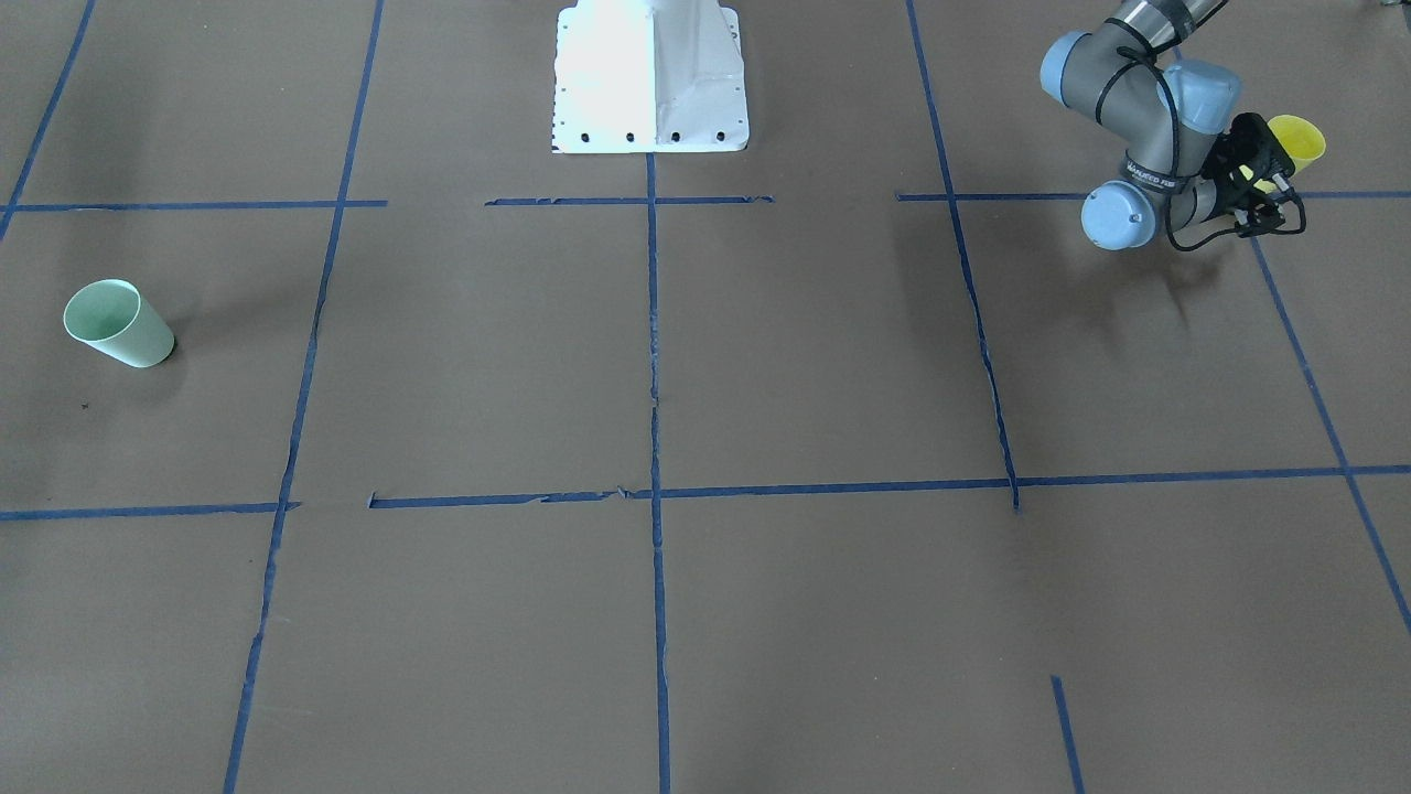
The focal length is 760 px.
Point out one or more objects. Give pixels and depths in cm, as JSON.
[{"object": "green plastic cup", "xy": [111, 315], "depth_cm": 85.0}, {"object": "white pedestal column with base", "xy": [631, 76], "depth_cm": 100.0}]
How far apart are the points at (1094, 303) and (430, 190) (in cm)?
86.2
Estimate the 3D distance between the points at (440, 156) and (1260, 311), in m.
1.083
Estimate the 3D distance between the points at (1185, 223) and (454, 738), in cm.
95.8
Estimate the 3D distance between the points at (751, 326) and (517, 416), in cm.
29.6
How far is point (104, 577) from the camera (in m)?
0.777
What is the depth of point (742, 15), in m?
1.129
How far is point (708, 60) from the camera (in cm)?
105.1
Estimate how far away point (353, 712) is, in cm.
73.3
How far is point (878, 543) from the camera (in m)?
0.822
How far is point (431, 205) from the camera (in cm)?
97.6
